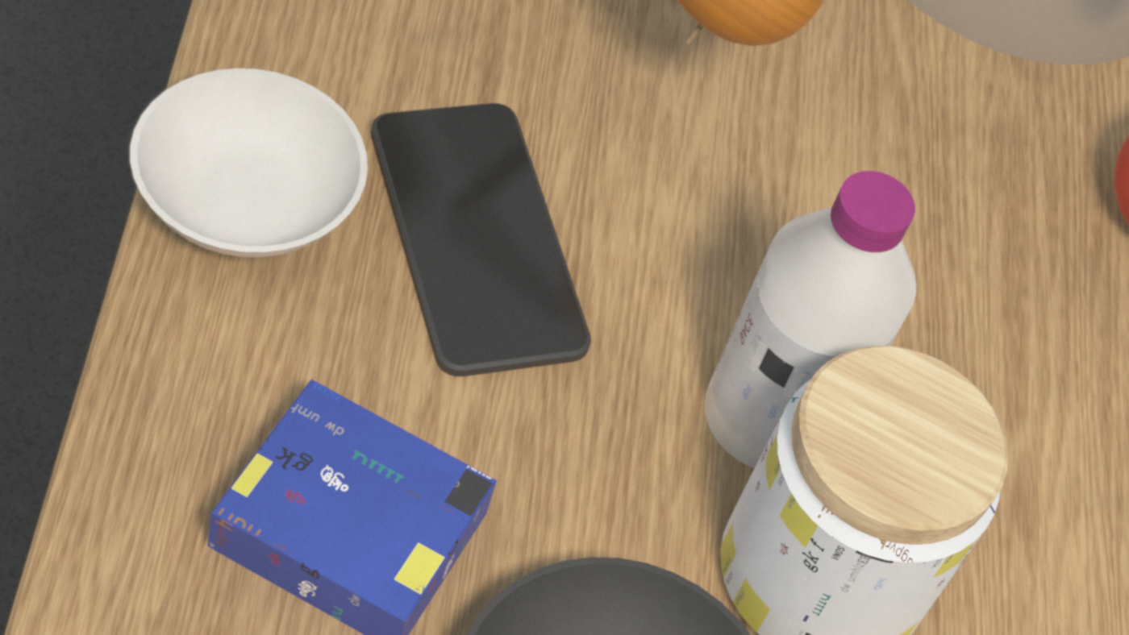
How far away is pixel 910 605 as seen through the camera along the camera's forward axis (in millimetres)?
825

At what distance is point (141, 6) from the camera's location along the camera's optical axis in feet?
5.952

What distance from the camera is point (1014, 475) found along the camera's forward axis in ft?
3.083

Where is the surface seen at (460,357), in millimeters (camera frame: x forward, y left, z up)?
(911, 45, -17)

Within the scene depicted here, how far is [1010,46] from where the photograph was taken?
3.569 feet

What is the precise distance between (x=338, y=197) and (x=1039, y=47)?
1.258 ft

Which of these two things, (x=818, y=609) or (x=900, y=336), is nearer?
(x=818, y=609)

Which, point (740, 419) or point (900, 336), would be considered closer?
point (740, 419)

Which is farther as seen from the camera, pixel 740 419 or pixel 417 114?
pixel 417 114

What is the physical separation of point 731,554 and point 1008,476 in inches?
5.94

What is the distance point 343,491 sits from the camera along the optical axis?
839 millimetres

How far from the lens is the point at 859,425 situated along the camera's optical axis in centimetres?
79.7

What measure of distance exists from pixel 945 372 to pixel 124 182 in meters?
1.026

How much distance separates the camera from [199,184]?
0.943m

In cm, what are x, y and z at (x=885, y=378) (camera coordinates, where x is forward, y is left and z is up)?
(81.2, -12.3, -2.3)

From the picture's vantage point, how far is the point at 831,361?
813mm

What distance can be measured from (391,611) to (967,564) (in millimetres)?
258

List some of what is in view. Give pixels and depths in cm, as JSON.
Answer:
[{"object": "bowl", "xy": [248, 162], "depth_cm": 95.5}, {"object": "bottle", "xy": [814, 307], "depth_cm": 82.9}]
